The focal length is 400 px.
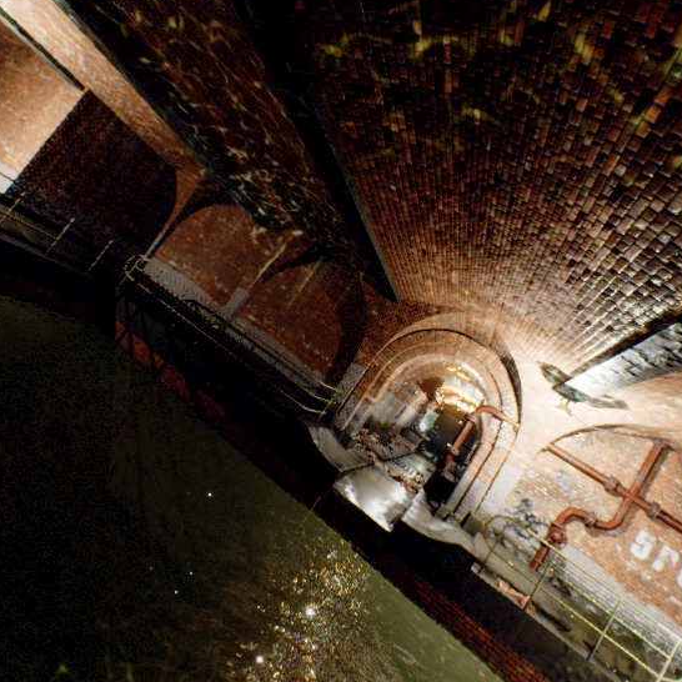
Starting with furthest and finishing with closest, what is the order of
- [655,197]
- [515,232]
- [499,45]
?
[515,232] → [655,197] → [499,45]

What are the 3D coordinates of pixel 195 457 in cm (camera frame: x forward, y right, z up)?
(1068, -376, -300)

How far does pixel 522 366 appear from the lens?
986 centimetres

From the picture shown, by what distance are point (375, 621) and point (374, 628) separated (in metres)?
0.14

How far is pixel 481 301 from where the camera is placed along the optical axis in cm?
845

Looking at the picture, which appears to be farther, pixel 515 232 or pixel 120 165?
pixel 120 165

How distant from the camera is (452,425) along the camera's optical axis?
39712 millimetres

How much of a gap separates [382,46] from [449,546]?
8.78 meters

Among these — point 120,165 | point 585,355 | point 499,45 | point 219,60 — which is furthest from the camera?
point 120,165

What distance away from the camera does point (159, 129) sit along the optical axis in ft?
38.7

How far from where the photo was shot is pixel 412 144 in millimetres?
4670

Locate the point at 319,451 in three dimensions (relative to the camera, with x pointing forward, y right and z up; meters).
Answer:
(9.73, -0.51, -2.62)

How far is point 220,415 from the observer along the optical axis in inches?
424

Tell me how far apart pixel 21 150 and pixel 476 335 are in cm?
1381

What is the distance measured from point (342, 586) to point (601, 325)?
765 cm

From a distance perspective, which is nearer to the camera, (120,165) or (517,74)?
(517,74)

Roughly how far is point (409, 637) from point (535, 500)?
4.49 m

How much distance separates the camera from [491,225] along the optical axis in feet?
17.9

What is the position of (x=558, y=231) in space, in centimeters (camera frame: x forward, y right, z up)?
(459, 259, 130)

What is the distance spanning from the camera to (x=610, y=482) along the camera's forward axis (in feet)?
31.7

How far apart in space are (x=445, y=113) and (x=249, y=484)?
29.9 ft

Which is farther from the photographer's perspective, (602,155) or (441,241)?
(441,241)

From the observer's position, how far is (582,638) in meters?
8.28
